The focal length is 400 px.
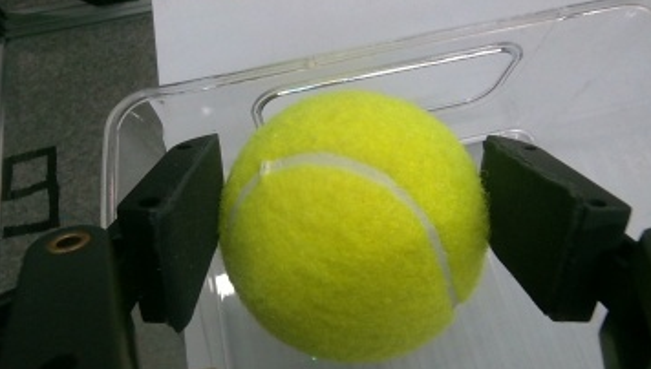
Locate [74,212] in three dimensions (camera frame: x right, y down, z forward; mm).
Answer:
(-559, 63, 875)

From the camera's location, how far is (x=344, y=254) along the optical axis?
72 millimetres

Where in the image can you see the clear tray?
(631, 88)

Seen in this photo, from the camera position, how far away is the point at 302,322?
7.7 centimetres

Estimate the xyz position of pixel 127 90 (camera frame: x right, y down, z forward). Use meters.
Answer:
(-0.506, -0.240, 1.016)

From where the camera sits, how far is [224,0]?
8.74 inches

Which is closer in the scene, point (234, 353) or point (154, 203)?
point (154, 203)

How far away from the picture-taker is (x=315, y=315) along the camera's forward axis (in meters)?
0.075

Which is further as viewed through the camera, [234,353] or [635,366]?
[234,353]

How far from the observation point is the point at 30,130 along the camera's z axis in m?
0.956

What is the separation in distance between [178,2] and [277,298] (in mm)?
204

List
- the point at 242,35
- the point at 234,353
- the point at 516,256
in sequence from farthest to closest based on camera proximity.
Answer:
1. the point at 242,35
2. the point at 234,353
3. the point at 516,256

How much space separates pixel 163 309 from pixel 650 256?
0.089m

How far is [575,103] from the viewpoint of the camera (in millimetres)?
191

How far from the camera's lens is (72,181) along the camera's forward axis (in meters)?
0.905

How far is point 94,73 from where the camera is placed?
103.3 centimetres

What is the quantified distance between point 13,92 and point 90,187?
360 millimetres

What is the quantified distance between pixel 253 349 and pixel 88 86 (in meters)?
1.088
